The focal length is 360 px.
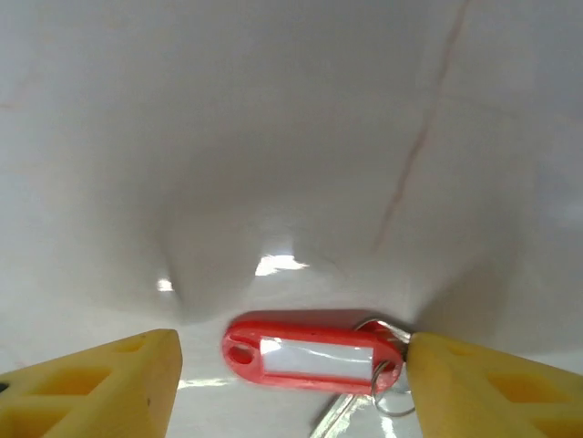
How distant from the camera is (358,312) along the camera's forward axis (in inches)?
3.60

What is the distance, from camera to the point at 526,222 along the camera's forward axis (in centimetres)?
7.6

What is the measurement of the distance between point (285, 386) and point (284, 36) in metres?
0.09

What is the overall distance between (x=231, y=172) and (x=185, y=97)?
0.059 ft

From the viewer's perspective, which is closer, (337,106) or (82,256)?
(337,106)

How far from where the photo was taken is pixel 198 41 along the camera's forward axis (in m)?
0.07

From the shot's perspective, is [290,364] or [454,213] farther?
[290,364]

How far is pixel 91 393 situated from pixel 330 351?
2.17 inches

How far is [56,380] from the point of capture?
0.07 meters

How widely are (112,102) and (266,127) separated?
3.3cm

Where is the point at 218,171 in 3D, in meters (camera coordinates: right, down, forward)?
(-0.016, -0.011, 0.079)

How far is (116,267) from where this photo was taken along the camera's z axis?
0.310ft

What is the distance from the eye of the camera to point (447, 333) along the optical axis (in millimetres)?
91

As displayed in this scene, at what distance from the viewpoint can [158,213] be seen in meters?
0.09

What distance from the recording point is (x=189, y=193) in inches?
3.24

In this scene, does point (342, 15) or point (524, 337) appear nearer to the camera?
point (342, 15)

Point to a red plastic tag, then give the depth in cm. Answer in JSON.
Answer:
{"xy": [310, 354], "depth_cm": 9.5}

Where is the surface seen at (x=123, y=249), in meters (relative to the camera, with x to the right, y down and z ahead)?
(-0.043, 0.008, 0.092)
